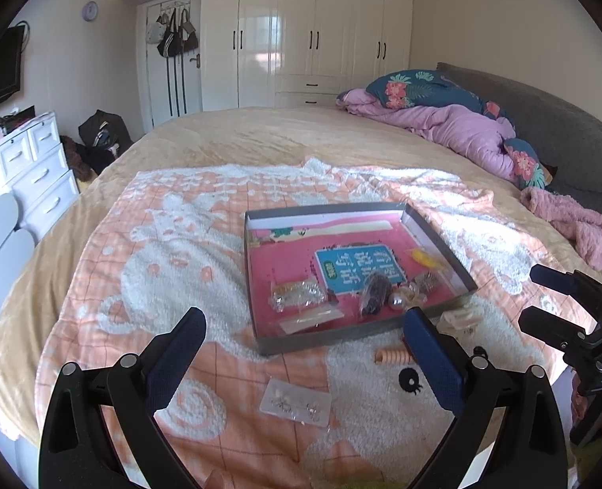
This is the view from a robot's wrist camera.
Depth estimate for the yellow bed at (263,130), please. (in cm) Digits only.
94.9
How far back from the lens is the shallow grey box at (263,340) in cm? Digits only.
22.1
depth of the pearl at (398,301)
(in cm) Digits only.
27.7
